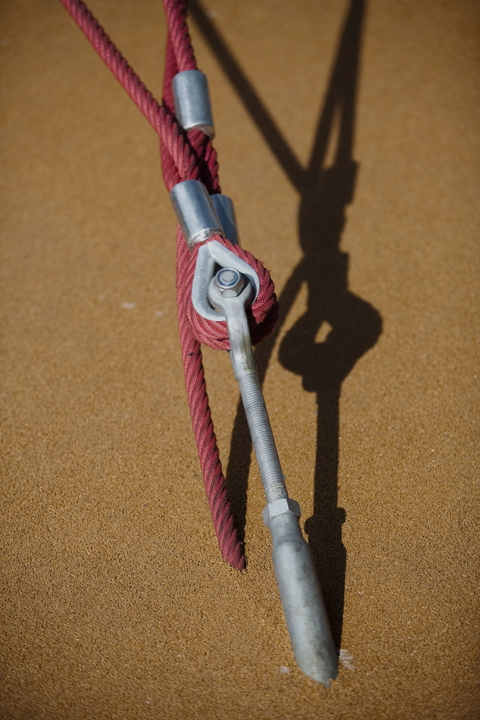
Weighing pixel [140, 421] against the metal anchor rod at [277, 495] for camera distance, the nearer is the metal anchor rod at [277, 495].
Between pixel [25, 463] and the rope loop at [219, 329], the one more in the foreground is the rope loop at [219, 329].
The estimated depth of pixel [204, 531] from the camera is 74.9 cm.
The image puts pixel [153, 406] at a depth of 85.8 cm.
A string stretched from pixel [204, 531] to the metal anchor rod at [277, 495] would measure 15.2 cm.
